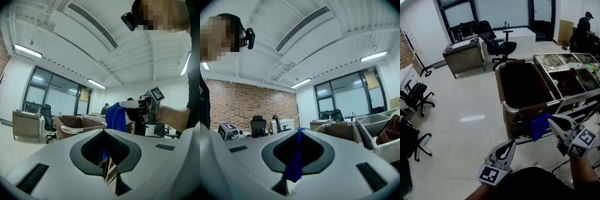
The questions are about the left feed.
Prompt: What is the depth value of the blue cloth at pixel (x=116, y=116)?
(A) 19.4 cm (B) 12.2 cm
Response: A

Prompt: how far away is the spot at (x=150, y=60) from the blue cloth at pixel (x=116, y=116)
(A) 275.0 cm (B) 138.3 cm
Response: A

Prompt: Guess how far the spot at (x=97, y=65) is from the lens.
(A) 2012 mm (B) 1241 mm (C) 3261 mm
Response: A

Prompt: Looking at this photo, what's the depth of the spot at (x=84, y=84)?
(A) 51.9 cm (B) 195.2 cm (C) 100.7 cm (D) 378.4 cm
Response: D

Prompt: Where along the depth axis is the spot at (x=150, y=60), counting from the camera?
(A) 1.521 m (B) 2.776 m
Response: A

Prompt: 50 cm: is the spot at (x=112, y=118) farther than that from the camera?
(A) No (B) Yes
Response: A

